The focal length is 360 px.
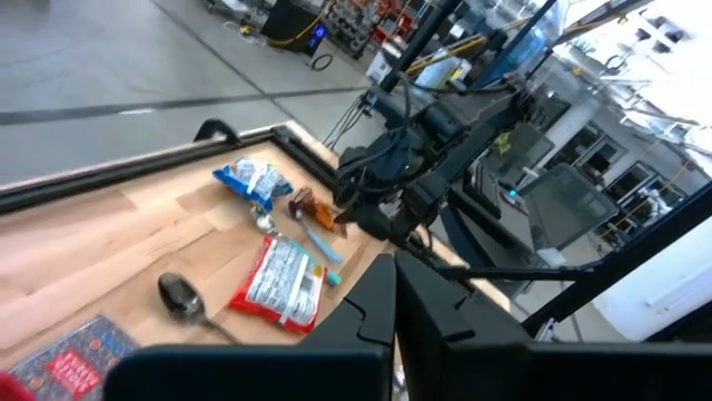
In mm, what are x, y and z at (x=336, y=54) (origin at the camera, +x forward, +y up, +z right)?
(5966, 2485, -374)

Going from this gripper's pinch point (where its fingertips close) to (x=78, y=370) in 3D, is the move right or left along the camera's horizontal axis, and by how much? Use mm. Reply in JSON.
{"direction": "left", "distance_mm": 232}

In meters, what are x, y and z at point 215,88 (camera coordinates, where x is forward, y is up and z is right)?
(2.843, 0.913, -1.140)

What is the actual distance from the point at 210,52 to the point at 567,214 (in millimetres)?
3186

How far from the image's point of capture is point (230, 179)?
58.2 cm

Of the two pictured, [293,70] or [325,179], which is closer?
[325,179]

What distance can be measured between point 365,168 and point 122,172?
1.126 ft

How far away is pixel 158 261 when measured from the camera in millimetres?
445

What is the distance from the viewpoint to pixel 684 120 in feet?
13.217

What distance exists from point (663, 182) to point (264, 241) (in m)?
5.225

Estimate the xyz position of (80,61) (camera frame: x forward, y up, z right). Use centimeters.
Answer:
(211.7, 84.3, -165.5)

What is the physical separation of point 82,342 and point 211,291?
0.548 ft

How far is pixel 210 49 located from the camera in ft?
11.003

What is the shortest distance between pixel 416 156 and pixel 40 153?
5.685 ft

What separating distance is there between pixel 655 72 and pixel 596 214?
3.479m

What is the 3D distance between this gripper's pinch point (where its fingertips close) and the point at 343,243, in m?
0.599

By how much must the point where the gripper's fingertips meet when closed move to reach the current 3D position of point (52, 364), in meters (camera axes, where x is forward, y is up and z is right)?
(0.166, -0.105, -0.247)

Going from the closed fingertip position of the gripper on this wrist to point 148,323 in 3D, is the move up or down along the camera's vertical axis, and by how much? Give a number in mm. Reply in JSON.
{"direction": "down", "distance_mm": 109}

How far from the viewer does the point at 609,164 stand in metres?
4.450

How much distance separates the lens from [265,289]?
1.551 ft

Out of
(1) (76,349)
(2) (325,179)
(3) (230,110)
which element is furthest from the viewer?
(3) (230,110)

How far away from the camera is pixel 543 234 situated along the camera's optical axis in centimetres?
195.0

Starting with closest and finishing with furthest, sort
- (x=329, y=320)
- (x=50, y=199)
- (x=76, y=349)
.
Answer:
1. (x=329, y=320)
2. (x=76, y=349)
3. (x=50, y=199)

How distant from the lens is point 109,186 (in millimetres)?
483

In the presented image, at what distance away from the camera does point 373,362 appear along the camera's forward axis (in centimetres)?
3.5

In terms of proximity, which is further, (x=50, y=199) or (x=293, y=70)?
(x=293, y=70)
